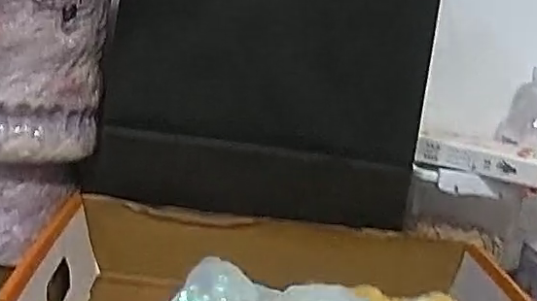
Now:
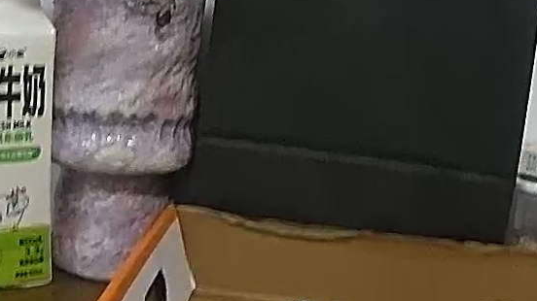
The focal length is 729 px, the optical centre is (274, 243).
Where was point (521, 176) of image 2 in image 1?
[418, 164]
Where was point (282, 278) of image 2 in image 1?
[183, 264]
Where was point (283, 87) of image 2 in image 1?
[185, 79]
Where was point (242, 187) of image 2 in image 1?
[145, 176]
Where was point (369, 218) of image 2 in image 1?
[268, 205]
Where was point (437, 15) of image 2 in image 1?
[336, 8]
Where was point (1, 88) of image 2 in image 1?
out of view
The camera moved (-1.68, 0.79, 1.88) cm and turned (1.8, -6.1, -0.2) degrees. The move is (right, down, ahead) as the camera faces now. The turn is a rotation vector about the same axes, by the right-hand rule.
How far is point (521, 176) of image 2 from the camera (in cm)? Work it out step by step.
Same point in image 1: (418, 164)
Lens distortion: too large to triangulate
Depth by eye: about 57.6 cm
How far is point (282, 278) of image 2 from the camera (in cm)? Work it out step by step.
Same point in image 1: (183, 264)
Lens distortion: small
With the camera's turn undone = (183, 264) rotated by (-1.8, 6.1, 0.2) degrees = (261, 287)
Shift in x = 261 - 282 = -21 px
Pixels from centre = 261 - 274 = -13 px
Depth = (focal length * move right - pixels from centre * move ahead) / shift = (729 * (-1.68) - (-13) * 1.88) / (-21) = (-1224.72 - (-24.44)) / (-21) = -1200.28 / (-21) = 57.2 cm
